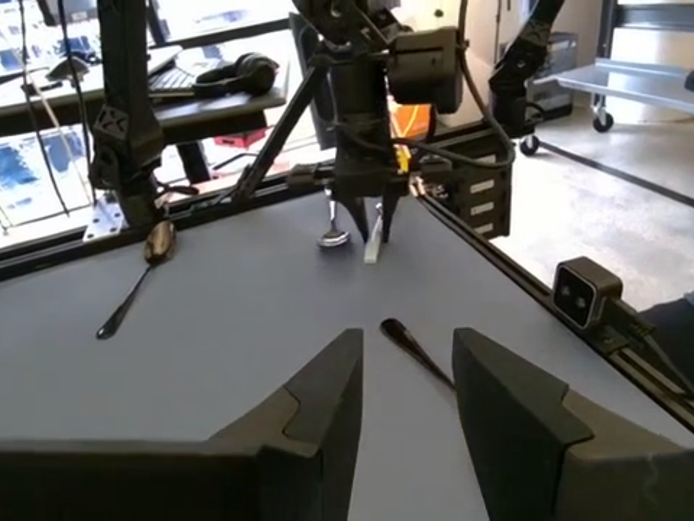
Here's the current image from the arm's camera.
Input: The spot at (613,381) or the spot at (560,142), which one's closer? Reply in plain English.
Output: The nearer one is the spot at (613,381).
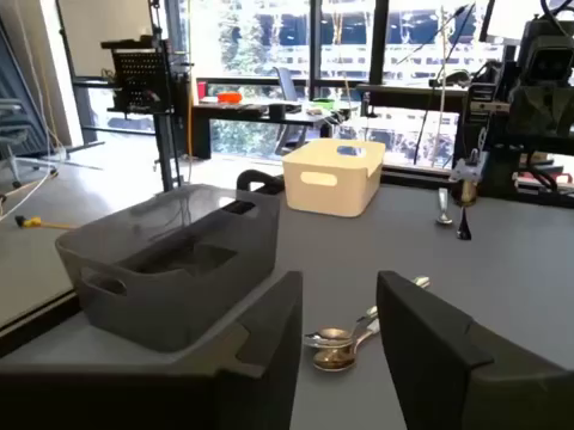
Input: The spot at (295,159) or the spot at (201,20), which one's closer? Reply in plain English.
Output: The nearer one is the spot at (295,159).
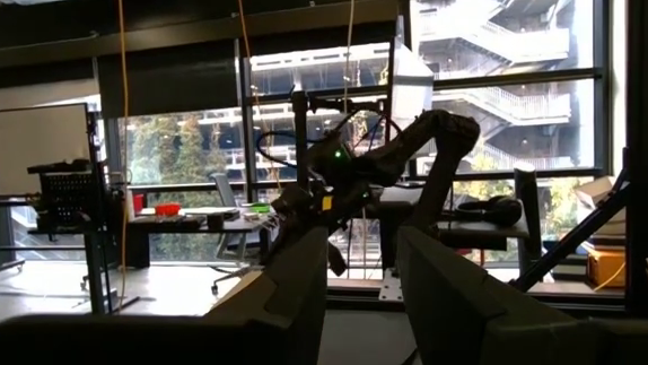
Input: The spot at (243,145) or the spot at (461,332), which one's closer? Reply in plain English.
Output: The nearer one is the spot at (461,332).
